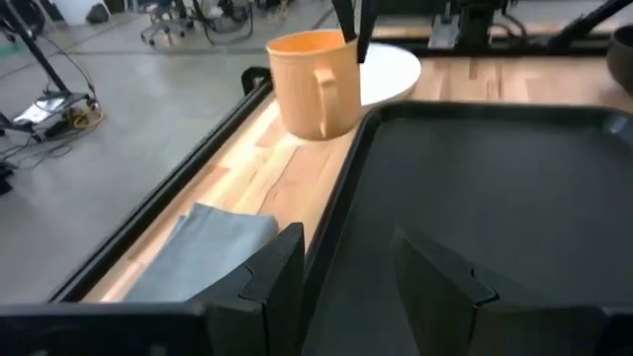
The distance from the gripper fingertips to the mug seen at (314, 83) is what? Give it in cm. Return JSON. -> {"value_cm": 31.7}
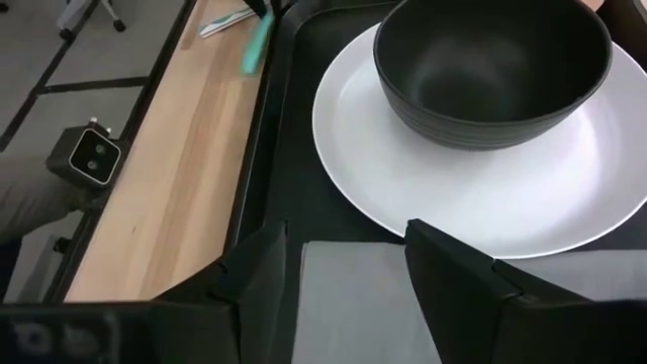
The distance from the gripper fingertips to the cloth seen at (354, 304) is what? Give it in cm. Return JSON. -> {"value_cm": 12.9}
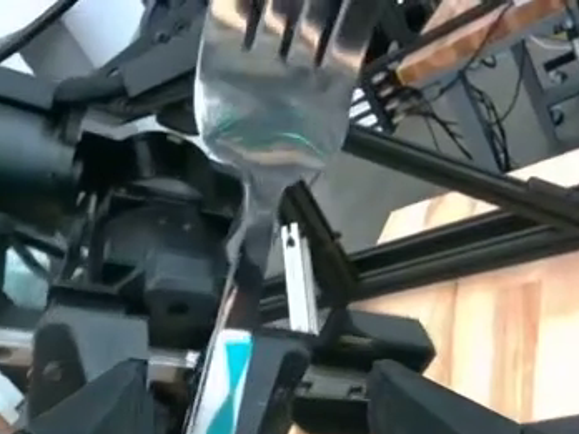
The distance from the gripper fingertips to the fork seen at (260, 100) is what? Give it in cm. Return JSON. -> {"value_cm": 5.6}
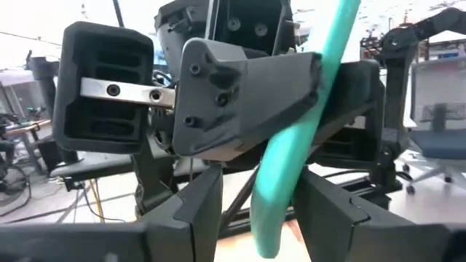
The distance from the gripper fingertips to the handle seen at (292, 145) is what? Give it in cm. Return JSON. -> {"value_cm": 3.6}
